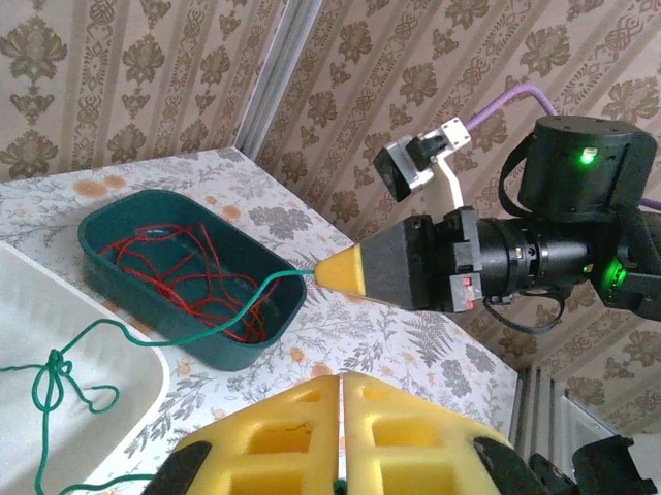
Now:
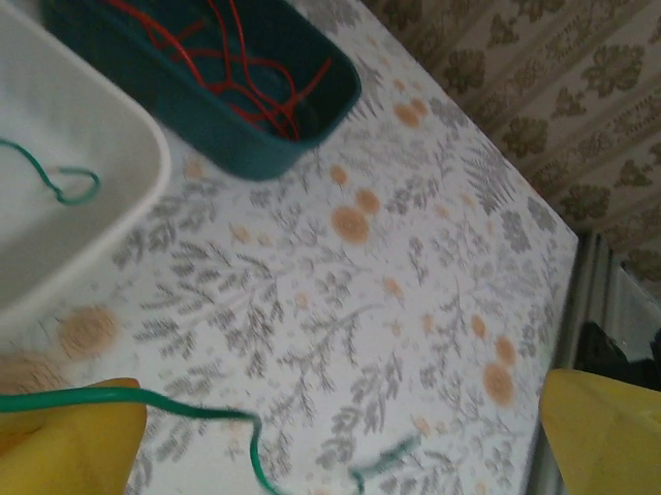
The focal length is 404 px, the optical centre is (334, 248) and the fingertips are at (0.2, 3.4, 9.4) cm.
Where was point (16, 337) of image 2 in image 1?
out of view
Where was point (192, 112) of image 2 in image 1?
[184, 331]
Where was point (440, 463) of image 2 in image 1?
out of view
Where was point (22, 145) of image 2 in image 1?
[66, 372]
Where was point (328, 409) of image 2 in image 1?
out of view
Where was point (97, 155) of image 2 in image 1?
[117, 373]
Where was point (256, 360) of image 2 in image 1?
out of view
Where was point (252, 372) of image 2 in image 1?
out of view
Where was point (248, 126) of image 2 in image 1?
[223, 338]
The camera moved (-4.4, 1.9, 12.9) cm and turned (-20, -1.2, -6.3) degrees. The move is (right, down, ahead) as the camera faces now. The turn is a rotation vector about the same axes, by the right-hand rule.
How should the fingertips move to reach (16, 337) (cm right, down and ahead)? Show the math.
Match in image 1: out of view, so can't triangulate
Estimated depth ≈ 20.5 cm
Right of the camera ≈ -16.4 cm
Down from the camera ≈ 4.6 cm
From the fingertips = (right, down, depth) - fingertips = (-16.4, 4.6, 20.5) - (0.2, 3.4, 9.4) = (-16.6, 1.2, 11.1) cm
Between the fingers? no
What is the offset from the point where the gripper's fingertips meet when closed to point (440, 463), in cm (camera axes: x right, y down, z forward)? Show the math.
Match in image 1: out of view, so can't triangulate
Estimated depth ≈ 30.0 cm
Right of the camera ≈ 8.0 cm
Down from the camera ≈ 16.2 cm
From the fingertips = (right, down, depth) - fingertips = (8.0, 16.2, 30.0) - (0.2, 3.4, 9.4) = (7.8, 12.8, 20.6) cm
Between the fingers? no
